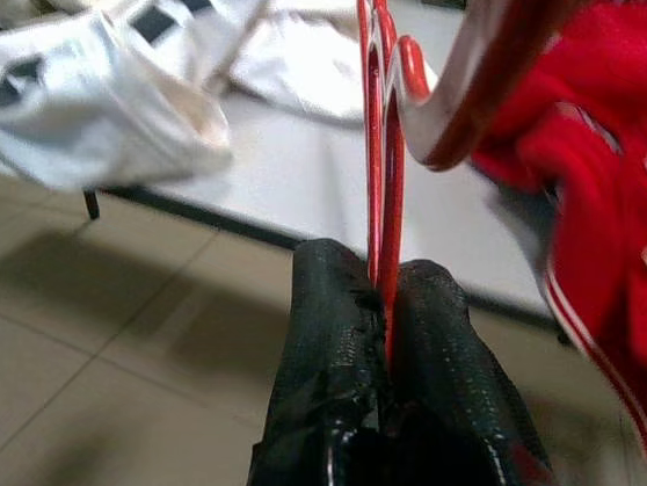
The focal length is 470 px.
Guess how far pixel <129, 88> is from the lens. Round it. Answer: 26 centimetres
What's the spatial distance between pixel <129, 88> and pixel <146, 193>? Round it. Answer: 6 centimetres
How far into the scene is pixel <583, 271>, counting from the camera? Round it. Answer: 24 centimetres
Is the camera more than 50 centimetres away from pixel <146, 193>? (yes/no) Answer: no
Pixel <64, 471> is less than 40 centimetres from camera, true? (yes/no) Answer: no
ok so pixel <416, 317> and pixel <136, 463>, which one is further away from the camera in this shot Answer: pixel <136, 463>
